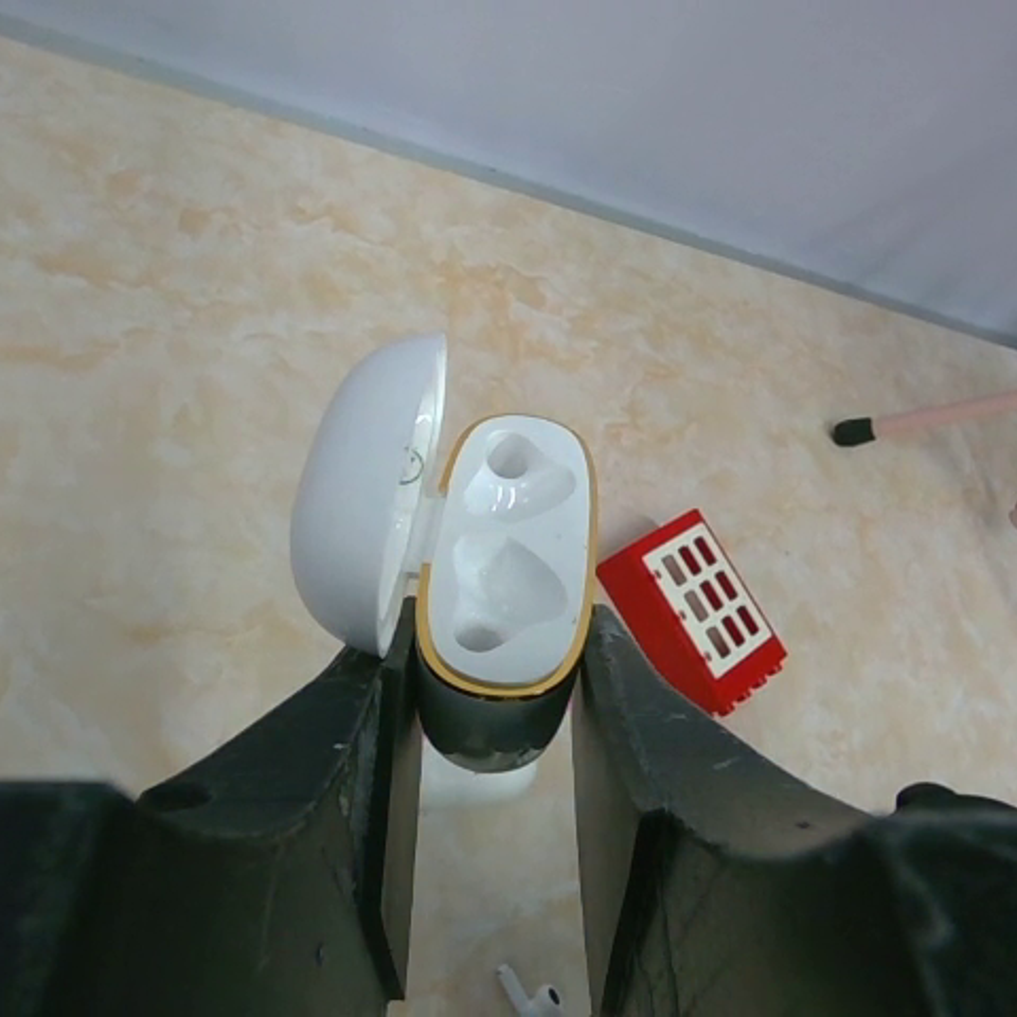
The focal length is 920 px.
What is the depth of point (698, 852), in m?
0.06
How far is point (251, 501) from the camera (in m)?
0.42
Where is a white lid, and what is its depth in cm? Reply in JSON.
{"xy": [363, 482], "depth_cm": 11.2}
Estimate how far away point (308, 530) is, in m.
0.11
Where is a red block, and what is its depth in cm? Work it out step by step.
Location: (687, 609)
Edges: (644, 538), (744, 697)
Apparent size = √((744 − 644)² + (697 − 538)²) = 188 px
True size ≈ 9.8 cm
Depth = focal length × true size ÷ apparent size = 920 × 9.8 ÷ 188 = 48.0 cm
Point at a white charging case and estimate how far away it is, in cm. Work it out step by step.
Location: (482, 528)
Edges: (309, 456), (592, 570)
Apparent size = √((592 − 309)² + (570 − 456)²) = 305 px
True size ≈ 4.1 cm
Depth = focal length × true size ÷ apparent size = 920 × 4.1 ÷ 305 = 12.4 cm
